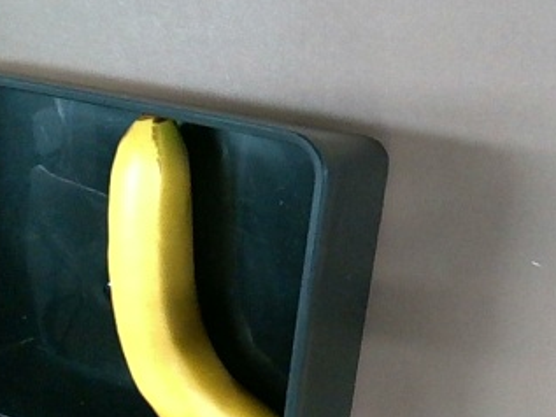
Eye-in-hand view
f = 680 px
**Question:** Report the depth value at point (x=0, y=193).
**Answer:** 0.424 meters.

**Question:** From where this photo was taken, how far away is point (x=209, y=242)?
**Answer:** 0.364 meters.

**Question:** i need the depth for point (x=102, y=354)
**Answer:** 0.409 meters.

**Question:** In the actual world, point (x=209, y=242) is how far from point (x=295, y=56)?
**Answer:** 0.107 meters.

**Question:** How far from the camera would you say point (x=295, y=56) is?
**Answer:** 0.325 meters.

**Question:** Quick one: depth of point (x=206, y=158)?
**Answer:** 0.357 meters.

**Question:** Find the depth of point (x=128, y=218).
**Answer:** 0.334 meters.

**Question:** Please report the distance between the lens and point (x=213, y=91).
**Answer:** 0.349 meters.

